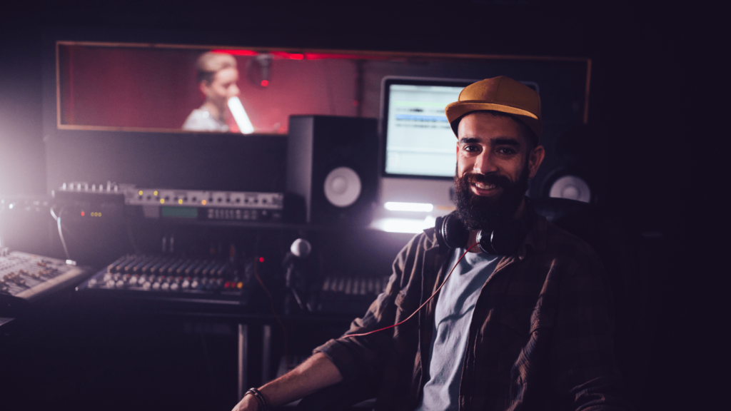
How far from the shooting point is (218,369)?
2.08 meters

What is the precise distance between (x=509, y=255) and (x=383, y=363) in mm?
407

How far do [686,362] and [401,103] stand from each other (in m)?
1.42

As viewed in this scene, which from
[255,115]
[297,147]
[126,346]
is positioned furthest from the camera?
[255,115]

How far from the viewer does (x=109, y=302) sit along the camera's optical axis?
1304 millimetres

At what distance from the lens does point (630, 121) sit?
1765 millimetres

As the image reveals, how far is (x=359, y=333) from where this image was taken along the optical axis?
1095mm

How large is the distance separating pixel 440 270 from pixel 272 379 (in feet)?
2.73

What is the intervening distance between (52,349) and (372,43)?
5.51ft

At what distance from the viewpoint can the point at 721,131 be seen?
1.55 m

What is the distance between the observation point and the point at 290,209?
5.15ft

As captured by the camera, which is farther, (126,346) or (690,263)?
(126,346)

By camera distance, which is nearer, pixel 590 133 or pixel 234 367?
pixel 590 133

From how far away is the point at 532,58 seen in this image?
5.59ft

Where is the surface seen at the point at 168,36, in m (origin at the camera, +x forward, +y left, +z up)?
(1.73, 0.76, 0.65)

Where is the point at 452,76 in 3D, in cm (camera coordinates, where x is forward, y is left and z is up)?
(199, -39, 57)

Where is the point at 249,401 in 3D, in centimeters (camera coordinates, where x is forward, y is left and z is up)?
(93, 24, -41)

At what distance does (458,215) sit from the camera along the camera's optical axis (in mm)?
1067

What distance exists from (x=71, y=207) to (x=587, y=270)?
5.40ft

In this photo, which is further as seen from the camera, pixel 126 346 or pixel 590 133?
pixel 126 346

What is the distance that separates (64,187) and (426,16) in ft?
4.86

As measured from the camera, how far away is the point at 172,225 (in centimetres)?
164

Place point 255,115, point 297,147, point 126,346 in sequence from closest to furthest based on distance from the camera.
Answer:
1. point 297,147
2. point 126,346
3. point 255,115
